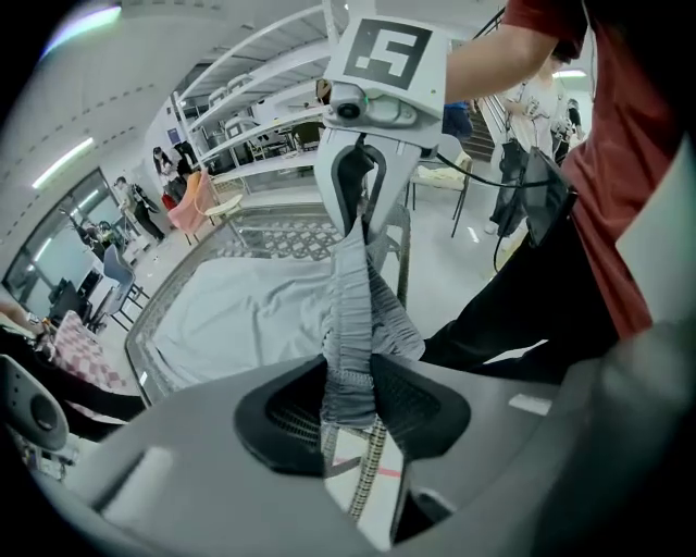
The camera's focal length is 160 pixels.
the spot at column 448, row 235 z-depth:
1354 millimeters
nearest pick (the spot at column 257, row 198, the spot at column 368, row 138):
the spot at column 368, row 138
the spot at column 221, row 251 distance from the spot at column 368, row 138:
497 millimeters
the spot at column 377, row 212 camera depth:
141 millimeters
